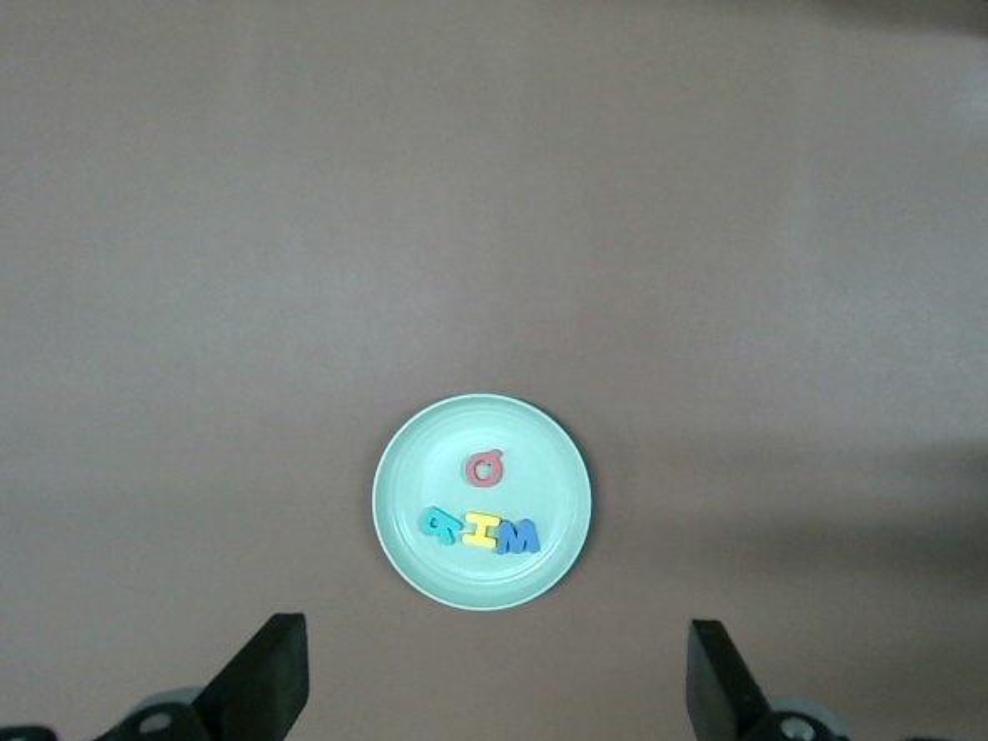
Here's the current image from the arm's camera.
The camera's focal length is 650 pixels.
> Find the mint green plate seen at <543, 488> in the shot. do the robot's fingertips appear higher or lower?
lower
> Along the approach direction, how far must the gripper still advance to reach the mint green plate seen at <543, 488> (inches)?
17.3 inches
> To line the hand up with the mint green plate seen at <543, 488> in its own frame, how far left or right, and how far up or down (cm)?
right: 1.3 centimetres; down: 5.2 centimetres
